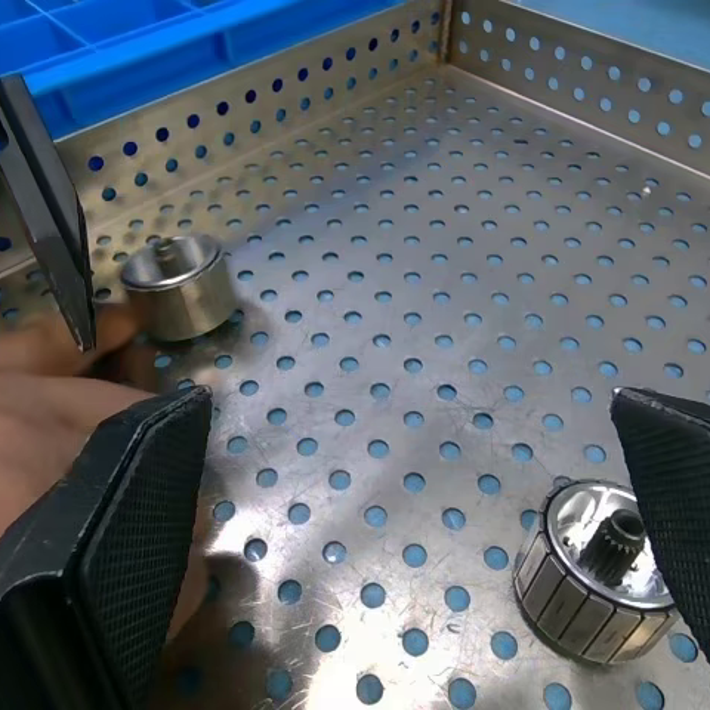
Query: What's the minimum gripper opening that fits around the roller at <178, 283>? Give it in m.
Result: 0.034
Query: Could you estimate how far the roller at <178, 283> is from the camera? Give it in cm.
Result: 18.6
